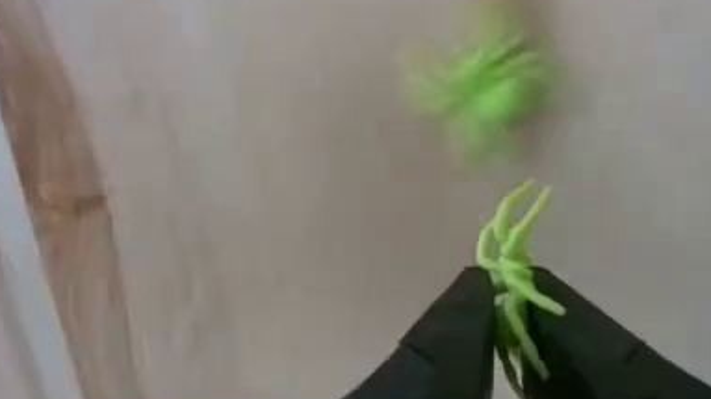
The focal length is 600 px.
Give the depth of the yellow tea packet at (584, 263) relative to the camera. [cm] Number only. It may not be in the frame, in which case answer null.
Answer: null
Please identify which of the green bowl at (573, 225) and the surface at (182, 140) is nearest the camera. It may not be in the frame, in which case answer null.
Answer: null
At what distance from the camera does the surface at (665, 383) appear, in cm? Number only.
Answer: 6.1
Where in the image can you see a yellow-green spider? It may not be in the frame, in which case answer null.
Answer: (509, 268)
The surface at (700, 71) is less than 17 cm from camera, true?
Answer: yes
